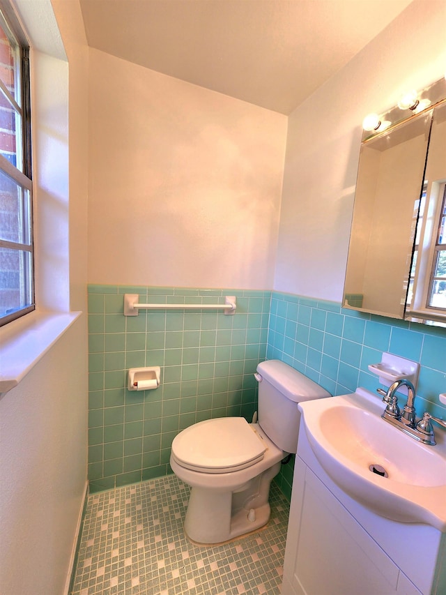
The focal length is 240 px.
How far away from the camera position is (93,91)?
1.25 metres

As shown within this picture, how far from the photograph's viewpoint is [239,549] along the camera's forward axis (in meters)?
1.26

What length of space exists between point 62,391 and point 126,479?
1.08 meters

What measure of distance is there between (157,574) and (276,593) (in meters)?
0.55

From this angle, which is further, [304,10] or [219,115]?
[219,115]

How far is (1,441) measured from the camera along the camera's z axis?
46cm

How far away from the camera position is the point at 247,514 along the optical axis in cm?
139

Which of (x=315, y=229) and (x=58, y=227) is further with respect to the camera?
(x=315, y=229)

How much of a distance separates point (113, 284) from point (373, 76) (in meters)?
1.66

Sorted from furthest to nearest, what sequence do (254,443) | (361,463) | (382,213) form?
(254,443), (382,213), (361,463)

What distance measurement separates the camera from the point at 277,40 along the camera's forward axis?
1.13m

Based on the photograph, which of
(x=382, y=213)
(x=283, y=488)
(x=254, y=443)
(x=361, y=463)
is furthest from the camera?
(x=283, y=488)

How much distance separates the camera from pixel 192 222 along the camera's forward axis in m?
1.52

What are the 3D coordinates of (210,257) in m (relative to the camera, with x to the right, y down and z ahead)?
(-0.09, -0.26, 1.59)

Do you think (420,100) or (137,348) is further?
(137,348)

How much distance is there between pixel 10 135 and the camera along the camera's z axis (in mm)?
796

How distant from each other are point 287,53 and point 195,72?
0.50 metres

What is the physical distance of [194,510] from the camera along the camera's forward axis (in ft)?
4.21

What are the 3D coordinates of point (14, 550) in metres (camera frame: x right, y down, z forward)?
(-0.44, 0.54, 0.51)

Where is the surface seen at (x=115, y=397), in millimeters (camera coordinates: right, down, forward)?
(-661, 616, 1474)

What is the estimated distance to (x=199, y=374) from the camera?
1.66m

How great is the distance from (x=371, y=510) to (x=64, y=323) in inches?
43.4

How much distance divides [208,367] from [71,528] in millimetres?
993
